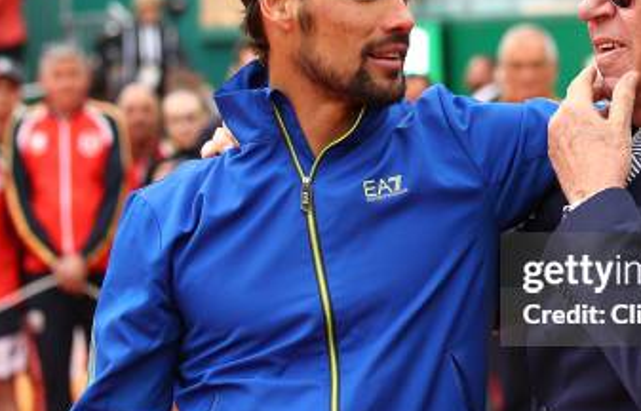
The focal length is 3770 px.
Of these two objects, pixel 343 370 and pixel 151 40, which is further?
pixel 151 40

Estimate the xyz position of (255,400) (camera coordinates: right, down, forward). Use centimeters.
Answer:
(-11, 33, 634)

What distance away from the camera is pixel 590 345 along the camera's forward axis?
6.00 metres

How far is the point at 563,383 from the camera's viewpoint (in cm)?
616

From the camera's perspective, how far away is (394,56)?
6.54 meters

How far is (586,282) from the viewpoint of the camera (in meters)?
5.78

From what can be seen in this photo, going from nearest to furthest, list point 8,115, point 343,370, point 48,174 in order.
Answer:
point 343,370 < point 48,174 < point 8,115

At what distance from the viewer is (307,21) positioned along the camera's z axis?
21.5 ft

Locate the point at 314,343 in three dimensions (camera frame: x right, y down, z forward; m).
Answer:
(-0.01, 0.23, 6.34)

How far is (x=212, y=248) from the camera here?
254 inches

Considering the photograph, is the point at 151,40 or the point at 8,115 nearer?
the point at 8,115

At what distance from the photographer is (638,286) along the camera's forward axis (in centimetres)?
565

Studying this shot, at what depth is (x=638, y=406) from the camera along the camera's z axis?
5.71 metres

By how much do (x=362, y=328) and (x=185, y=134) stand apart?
12132mm

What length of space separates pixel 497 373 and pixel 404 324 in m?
10.1

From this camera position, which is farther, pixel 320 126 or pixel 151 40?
pixel 151 40

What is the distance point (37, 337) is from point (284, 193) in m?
11.9

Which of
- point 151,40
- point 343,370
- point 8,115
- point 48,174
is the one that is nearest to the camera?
point 343,370

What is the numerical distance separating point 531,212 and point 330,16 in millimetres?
548

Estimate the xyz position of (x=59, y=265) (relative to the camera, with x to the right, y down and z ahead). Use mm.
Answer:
(-1247, 287, 18095)

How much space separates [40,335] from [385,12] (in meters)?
11.9

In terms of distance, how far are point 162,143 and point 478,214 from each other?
14.1 meters

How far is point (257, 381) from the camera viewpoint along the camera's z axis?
6362mm
